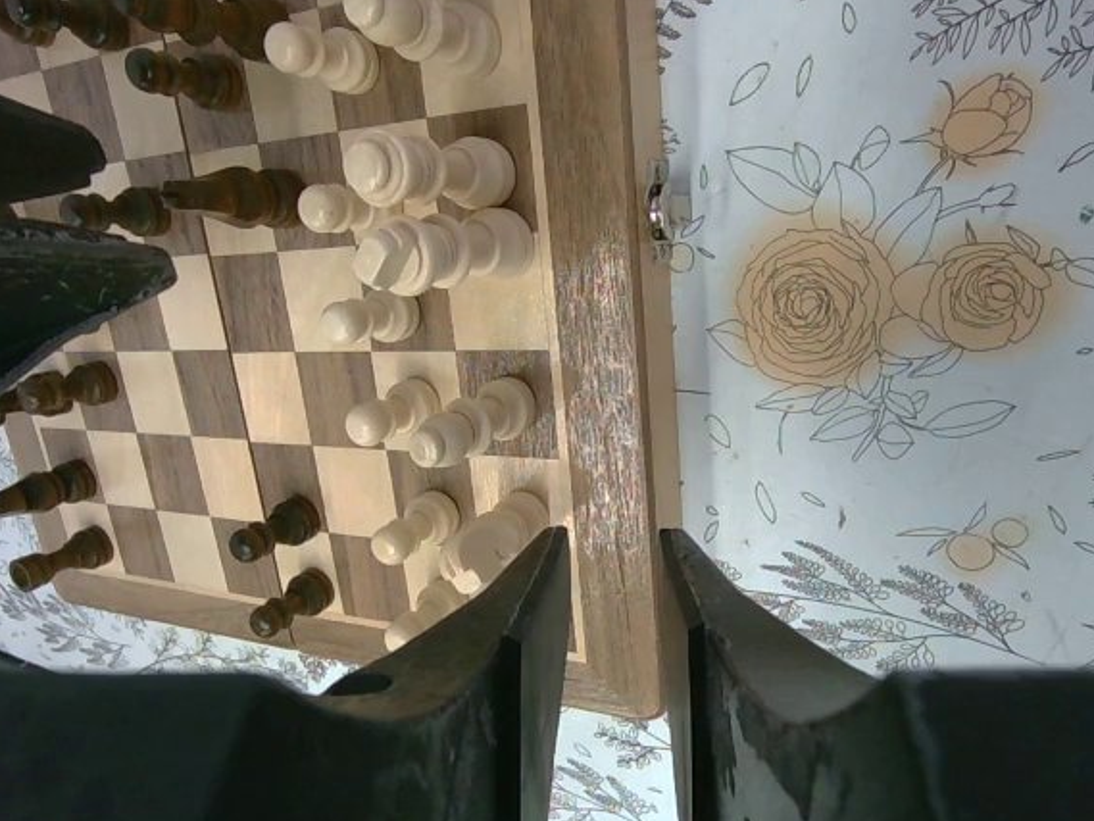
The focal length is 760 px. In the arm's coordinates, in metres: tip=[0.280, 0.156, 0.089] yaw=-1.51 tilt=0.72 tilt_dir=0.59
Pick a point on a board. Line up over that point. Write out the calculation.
Board: pixel (222, 425)
Going straight down, the gripper lands at: (721, 454)
Offset right in the picture ≈ -0.168 m
Offset up in the picture ≈ 0.000 m
Picture right, in the arm's axes = (cos(yaw), sin(yaw)) = (cos(-1.51), sin(-1.51)) = (0.061, -0.998)
Picture up, in the arm's axes = (-sin(yaw), cos(yaw)) = (0.998, 0.061)
Move = offset right * picture right + offset up * picture up = -0.168 * (0.061, -0.998) + 0.000 * (0.998, 0.061) = (-0.010, 0.168) m
New position = tip + move = (0.280, 0.156) + (-0.010, 0.168) = (0.270, 0.324) m
Distance to move = sqrt((-0.010)^2 + 0.168^2) = 0.168 m
Lined up before the move (within 0.02 m)? 0.168 >= 0.02, so no
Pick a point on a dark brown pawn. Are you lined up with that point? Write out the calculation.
Dark brown pawn: pixel (91, 548)
Going straight down, the gripper lands at: (721, 454)
Offset right in the picture ≈ -0.249 m
Offset up in the picture ≈ -0.056 m
Picture right, in the arm's axes = (cos(yaw), sin(yaw)) = (cos(-1.51), sin(-1.51)) = (0.061, -0.998)
Picture up, in the arm's axes = (-sin(yaw), cos(yaw)) = (0.998, 0.061)
Move = offset right * picture right + offset up * picture up = -0.249 * (0.061, -0.998) + (-0.056) * (0.998, 0.061) = (-0.071, 0.245) m
New position = tip + move = (0.280, 0.156) + (-0.071, 0.245) = (0.209, 0.401) m
Distance to move = sqrt((-0.071)^2 + 0.245^2) = 0.255 m
Lined up (within 0.02 m)? 0.255 >= 0.02, so no
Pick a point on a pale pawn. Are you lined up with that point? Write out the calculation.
Pale pawn: pixel (410, 400)
Going straight down, the gripper lands at: (721, 454)
Offset right in the picture ≈ -0.080 m
Offset up in the picture ≈ 0.016 m
Picture right, in the arm's axes = (cos(yaw), sin(yaw)) = (cos(-1.51), sin(-1.51)) = (0.061, -0.998)
Picture up, in the arm's axes = (-sin(yaw), cos(yaw)) = (0.998, 0.061)
Move = offset right * picture right + offset up * picture up = -0.080 * (0.061, -0.998) + 0.016 * (0.998, 0.061) = (0.011, 0.081) m
New position = tip + move = (0.280, 0.156) + (0.011, 0.081) = (0.291, 0.237) m
Distance to move = sqrt(0.011^2 + 0.081^2) = 0.082 m
Lined up (within 0.02 m)? 0.082 >= 0.02, so no
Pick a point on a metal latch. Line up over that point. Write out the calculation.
Metal latch: pixel (668, 208)
Going straight down, the gripper lands at: (721, 454)
Offset right in the picture ≈ -0.010 m
Offset up in the picture ≈ 0.067 m
Picture right, in the arm's axes = (cos(yaw), sin(yaw)) = (cos(-1.51), sin(-1.51)) = (0.061, -0.998)
Picture up, in the arm's axes = (-sin(yaw), cos(yaw)) = (0.998, 0.061)
Move = offset right * picture right + offset up * picture up = -0.010 * (0.061, -0.998) + 0.067 * (0.998, 0.061) = (0.066, 0.014) m
New position = tip + move = (0.280, 0.156) + (0.066, 0.014) = (0.346, 0.170) m
Distance to move = sqrt(0.066^2 + 0.014^2) = 0.067 m
Lined up before the move (within 0.02 m)? 0.067 >= 0.02, so no
